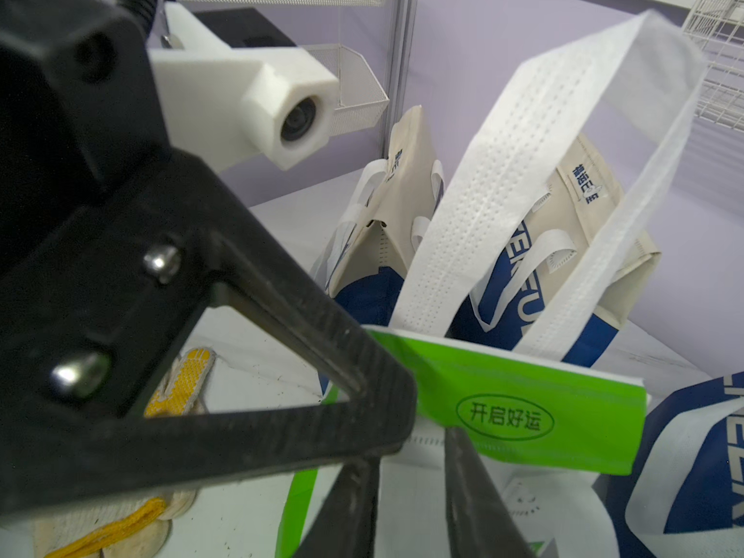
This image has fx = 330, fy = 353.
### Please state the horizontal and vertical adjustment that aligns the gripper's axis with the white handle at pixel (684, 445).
right by 213 mm, down by 146 mm

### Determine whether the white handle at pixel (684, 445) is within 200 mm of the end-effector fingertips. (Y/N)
N

